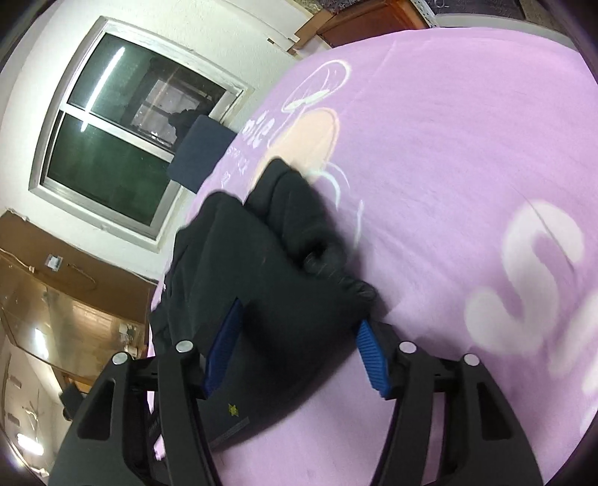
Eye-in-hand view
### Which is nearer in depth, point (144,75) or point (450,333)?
point (450,333)

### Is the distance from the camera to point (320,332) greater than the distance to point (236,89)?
No

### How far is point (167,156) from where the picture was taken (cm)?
111.3

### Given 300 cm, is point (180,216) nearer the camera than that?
Yes

